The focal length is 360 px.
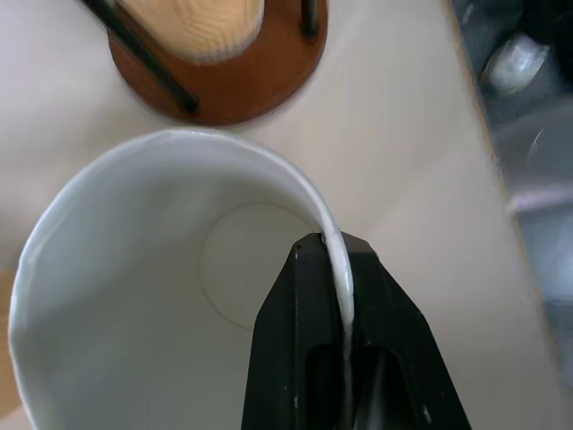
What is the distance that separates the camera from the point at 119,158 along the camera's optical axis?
7.7 cm

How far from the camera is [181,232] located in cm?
12.8

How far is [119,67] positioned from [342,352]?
18.1 cm

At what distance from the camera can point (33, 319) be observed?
0.079 metres

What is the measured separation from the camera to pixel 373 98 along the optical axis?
0.566ft

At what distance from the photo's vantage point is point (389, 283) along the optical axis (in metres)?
0.067

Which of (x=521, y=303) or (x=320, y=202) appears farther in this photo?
(x=521, y=303)

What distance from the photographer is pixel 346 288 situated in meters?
0.065

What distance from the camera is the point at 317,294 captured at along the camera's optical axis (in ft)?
0.212

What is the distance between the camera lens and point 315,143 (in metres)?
0.172

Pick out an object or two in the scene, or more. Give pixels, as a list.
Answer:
- small tapered paper cup [134, 295]

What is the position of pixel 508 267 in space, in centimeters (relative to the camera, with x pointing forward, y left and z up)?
(16.2, -10.3, -2.4)

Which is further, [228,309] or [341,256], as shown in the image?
[228,309]

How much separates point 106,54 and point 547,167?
13.30 inches

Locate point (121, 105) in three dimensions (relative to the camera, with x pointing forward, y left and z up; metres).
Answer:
(0.181, 0.085, 0.058)

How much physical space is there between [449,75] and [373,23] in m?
0.046

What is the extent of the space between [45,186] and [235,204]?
11.1 cm

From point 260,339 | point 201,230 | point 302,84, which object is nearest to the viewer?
point 260,339
